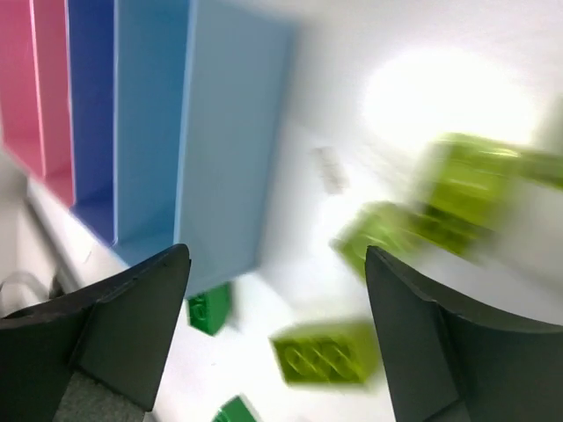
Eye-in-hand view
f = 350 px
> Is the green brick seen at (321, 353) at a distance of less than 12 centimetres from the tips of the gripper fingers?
yes
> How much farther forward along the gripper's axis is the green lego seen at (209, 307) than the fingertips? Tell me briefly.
3.3 centimetres along the approach axis.
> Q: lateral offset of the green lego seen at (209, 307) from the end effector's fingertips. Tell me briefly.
Should be 5.7 centimetres to the left.
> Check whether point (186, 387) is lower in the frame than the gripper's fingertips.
Yes.
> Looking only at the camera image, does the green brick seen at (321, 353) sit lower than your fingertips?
Yes.
